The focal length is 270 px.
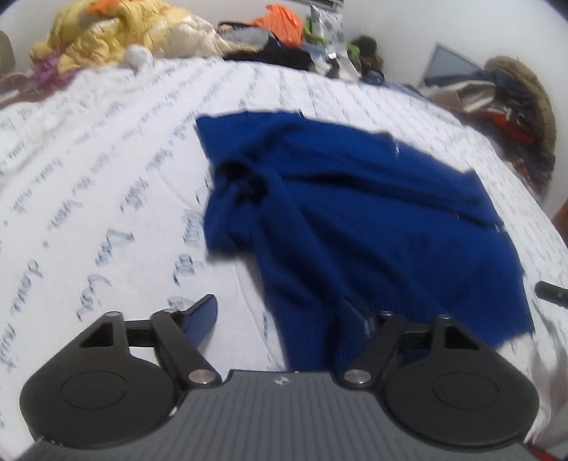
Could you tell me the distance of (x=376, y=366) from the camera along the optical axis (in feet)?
0.206

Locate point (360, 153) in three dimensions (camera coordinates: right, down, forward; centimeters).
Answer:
(10.6, -11.1, 32.2)

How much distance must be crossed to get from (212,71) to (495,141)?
1.851 m

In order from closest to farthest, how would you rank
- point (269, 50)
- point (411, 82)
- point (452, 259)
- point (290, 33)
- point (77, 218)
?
point (77, 218)
point (452, 259)
point (269, 50)
point (290, 33)
point (411, 82)

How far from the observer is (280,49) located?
71.9cm

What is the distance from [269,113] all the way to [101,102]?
28.9 centimetres

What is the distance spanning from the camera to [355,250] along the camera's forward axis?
0.200 metres

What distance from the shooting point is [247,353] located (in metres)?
0.150

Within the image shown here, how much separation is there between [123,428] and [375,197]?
29.4 cm

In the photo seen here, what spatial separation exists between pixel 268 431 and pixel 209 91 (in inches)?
19.76

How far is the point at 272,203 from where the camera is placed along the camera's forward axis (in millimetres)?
202

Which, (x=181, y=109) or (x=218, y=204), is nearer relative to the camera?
(x=218, y=204)

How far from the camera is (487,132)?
130.4cm

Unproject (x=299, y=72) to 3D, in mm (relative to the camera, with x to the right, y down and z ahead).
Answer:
(59, -484, 665)

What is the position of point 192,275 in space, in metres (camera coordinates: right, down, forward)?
(-0.061, 0.026, 0.178)

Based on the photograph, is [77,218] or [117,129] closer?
[77,218]

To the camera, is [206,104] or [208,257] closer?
[208,257]

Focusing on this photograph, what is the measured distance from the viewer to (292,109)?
1.384ft

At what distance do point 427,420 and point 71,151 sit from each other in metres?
0.373

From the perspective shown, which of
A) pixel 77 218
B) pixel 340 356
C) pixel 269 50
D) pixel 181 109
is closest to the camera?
pixel 340 356

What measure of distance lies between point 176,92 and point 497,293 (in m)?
0.563

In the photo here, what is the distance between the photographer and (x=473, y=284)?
8.59 inches

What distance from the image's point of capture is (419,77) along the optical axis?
1980 millimetres
